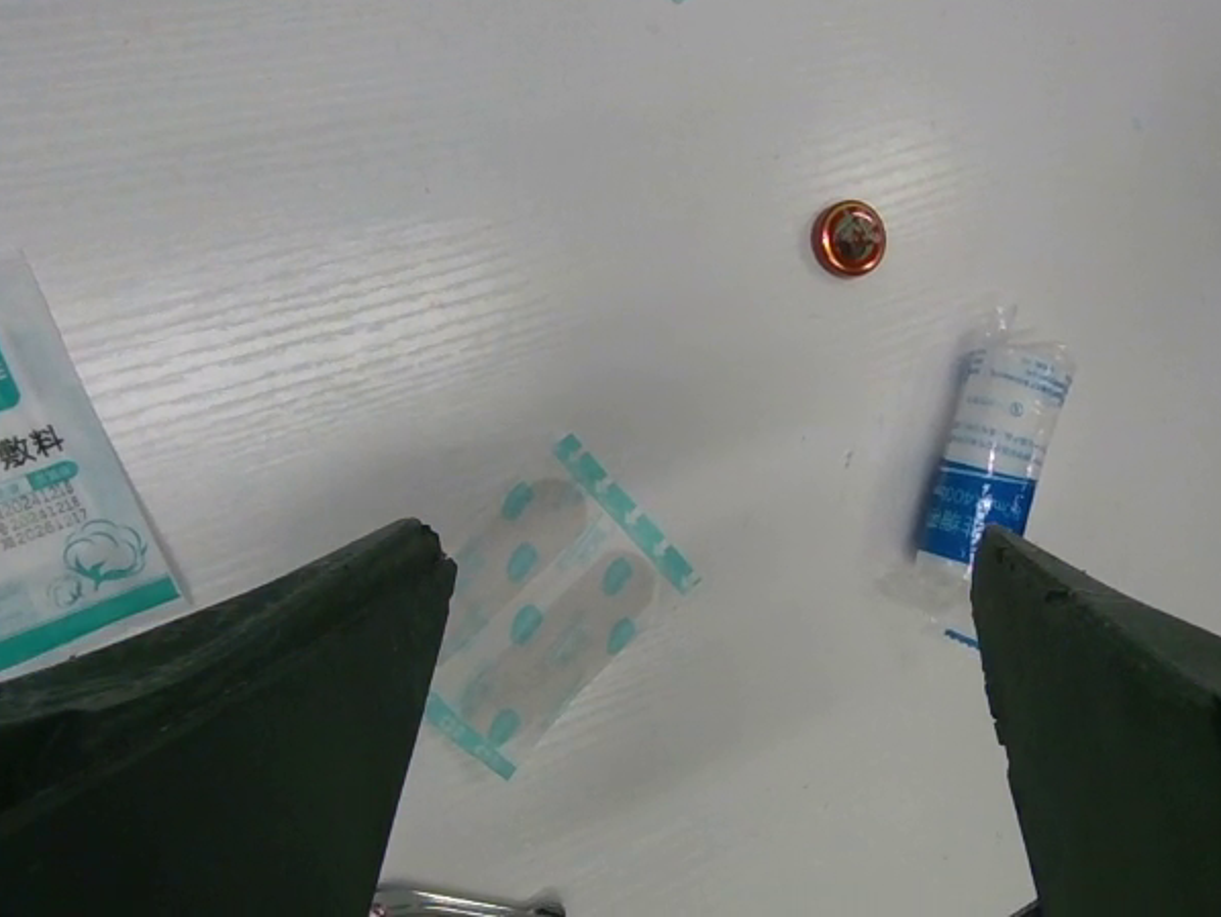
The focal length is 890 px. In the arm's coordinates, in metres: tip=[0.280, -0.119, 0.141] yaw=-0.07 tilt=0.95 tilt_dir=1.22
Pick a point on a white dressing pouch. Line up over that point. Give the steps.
White dressing pouch: at (9, 548)
Where the gripper would land: (562, 492)
Offset right in the image ~ -0.139 m
Offset up in the image ~ -0.013 m
Image right, in the arm's axes = (cos(yaw), sin(yaw)) = (cos(-0.07), sin(-0.07)) = (0.998, -0.070)
Image up, in the arm's axes = (-sin(yaw), cos(yaw)) = (0.070, 0.998)
Move = offset right * image right + offset up * image up = -0.139 * (0.998, -0.070) + (-0.013) * (0.070, 0.998) = (-0.140, -0.003) m
New position = tip + move = (0.280, -0.119) + (-0.140, -0.003) = (0.140, -0.122) m
Distance to move = sqrt((-0.140)**2 + (-0.003)**2) = 0.140 m
Lined up to begin with (within 0.02 m)? 0.140 >= 0.02, so no
